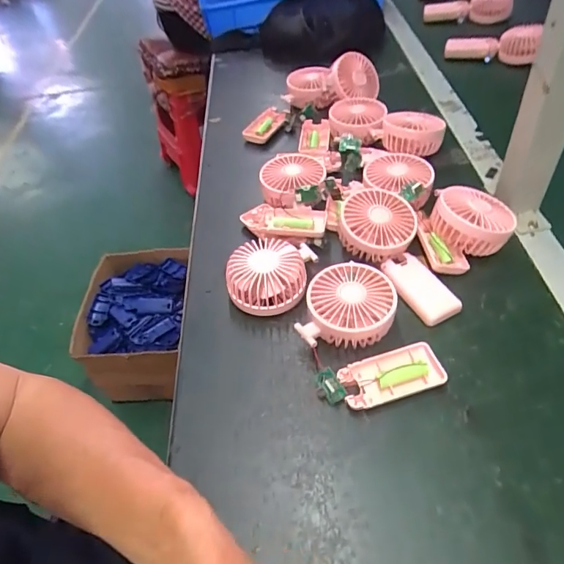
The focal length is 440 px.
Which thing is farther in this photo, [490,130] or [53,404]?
[490,130]

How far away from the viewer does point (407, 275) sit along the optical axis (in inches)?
18.79

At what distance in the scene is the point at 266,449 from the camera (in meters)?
0.384

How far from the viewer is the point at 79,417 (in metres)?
0.346

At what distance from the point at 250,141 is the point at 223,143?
0.168 ft

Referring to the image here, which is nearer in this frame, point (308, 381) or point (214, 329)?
point (308, 381)

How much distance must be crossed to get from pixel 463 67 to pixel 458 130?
0.359 metres

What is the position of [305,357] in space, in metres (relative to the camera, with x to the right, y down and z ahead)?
(0.023, 0.076, 0.441)

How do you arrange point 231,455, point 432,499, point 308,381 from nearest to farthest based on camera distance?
point 432,499 < point 231,455 < point 308,381

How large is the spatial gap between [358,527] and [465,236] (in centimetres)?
31.4

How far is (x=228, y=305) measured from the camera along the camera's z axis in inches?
19.36

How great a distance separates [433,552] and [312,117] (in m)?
0.613

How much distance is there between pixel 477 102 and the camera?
1.018 meters

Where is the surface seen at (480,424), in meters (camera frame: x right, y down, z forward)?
(0.173, 0.124, 0.385)

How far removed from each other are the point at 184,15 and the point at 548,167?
1.282 metres

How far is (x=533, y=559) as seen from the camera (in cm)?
31.8

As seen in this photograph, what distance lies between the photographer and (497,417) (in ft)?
1.271

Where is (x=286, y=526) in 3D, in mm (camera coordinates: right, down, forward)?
(3, 190, 343)

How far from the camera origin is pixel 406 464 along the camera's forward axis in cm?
36.6

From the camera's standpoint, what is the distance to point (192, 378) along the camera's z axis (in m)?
0.432

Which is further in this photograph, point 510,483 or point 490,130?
point 490,130

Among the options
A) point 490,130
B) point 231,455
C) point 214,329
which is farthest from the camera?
point 490,130

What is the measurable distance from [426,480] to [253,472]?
0.142 m
